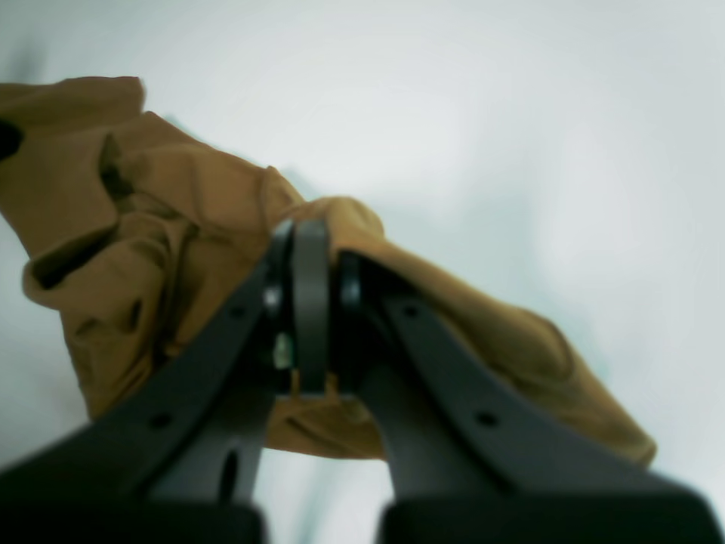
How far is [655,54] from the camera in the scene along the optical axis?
0.309m

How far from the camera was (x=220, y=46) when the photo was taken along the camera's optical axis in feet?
1.306

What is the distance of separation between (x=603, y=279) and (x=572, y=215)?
4.5 centimetres

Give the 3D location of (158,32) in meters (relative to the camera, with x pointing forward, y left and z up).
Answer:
(0.429, 0.222, 0.259)

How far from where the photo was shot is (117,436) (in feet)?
0.173

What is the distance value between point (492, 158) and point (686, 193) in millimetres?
117

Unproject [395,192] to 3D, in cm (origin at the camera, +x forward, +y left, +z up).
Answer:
(30.5, -2.3, 5.8)

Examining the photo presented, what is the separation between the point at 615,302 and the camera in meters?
0.260

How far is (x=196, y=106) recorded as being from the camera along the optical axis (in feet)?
1.227

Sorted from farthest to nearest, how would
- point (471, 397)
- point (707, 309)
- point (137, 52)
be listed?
point (137, 52) > point (707, 309) > point (471, 397)

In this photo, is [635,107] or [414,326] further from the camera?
[635,107]

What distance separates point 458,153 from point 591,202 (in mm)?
93

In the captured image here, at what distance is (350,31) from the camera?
14.64 inches

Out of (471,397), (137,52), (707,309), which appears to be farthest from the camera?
(137,52)

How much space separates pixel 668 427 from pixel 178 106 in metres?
0.440

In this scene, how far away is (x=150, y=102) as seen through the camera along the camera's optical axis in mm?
391

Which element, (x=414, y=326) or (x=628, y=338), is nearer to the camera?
(x=414, y=326)

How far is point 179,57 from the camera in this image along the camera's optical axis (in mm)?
405

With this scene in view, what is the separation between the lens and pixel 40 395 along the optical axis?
0.293 m

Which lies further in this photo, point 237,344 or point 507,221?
point 507,221

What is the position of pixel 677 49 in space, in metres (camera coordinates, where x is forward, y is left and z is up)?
(0.308, -0.219, 0.156)

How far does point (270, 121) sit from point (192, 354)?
0.316 meters

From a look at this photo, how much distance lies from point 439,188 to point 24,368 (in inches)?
13.80
